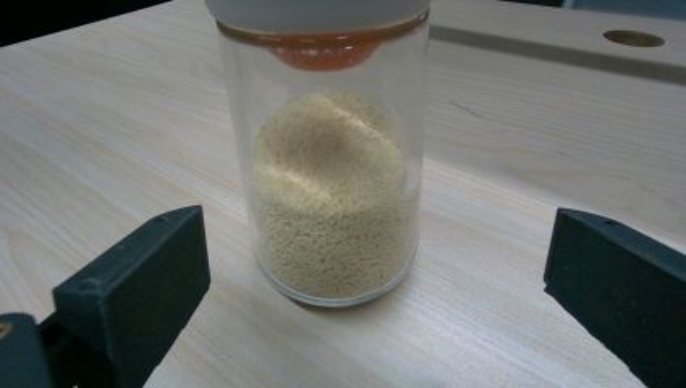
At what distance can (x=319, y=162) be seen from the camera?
0.429 ft

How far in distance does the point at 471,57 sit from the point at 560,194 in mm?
232

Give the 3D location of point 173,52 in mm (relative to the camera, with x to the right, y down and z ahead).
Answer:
(-205, -172, 425)

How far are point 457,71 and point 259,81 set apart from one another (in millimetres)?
308

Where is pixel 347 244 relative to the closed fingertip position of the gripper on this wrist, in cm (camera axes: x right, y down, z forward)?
(-0.7, 1.5, 3.8)

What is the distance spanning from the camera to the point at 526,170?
0.823 feet

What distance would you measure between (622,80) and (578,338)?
0.32 m

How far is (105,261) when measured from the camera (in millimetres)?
63

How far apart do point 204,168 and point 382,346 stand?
179 mm

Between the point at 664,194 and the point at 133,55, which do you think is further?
the point at 133,55

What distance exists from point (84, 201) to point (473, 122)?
300mm

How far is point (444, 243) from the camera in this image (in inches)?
8.00

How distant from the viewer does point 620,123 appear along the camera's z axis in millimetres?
296

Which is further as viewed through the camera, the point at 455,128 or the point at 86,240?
the point at 455,128

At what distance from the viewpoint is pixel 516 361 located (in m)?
0.15

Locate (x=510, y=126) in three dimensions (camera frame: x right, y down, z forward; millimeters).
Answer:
(141, -56, 294)

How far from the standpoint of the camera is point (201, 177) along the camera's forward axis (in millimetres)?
251

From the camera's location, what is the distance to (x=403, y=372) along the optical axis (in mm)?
151

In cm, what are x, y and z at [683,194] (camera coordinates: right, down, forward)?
(22.5, 0.1, 23.0)

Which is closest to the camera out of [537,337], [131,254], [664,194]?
[131,254]

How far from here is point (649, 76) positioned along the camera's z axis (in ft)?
1.18

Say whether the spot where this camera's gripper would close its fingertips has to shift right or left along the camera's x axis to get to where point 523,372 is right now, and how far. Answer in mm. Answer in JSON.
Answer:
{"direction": "right", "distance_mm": 69}

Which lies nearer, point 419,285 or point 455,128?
point 419,285

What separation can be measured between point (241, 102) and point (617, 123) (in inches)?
12.51

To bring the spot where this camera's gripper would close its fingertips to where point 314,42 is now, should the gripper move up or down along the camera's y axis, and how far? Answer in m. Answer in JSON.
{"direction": "up", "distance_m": 0.054}

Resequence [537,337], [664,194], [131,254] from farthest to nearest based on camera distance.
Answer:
[664,194] → [537,337] → [131,254]

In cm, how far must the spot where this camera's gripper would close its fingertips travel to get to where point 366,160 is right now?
2.8
